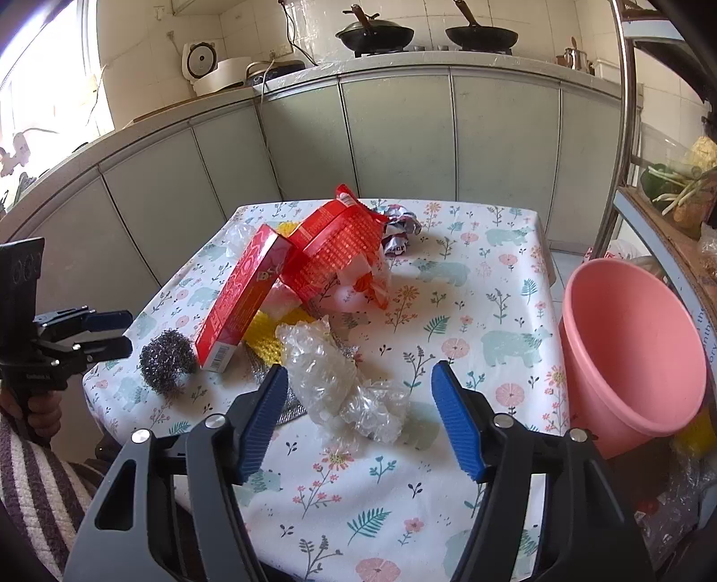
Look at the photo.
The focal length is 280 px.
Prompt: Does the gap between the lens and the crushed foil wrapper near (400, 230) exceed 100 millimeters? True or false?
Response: true

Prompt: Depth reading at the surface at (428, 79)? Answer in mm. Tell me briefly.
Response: About 690 millimeters.

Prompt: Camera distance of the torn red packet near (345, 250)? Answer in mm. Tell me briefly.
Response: 217 millimeters.

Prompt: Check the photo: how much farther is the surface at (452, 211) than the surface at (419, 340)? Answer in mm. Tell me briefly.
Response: Around 130 millimeters, I think.

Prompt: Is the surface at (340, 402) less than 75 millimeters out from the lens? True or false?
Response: false

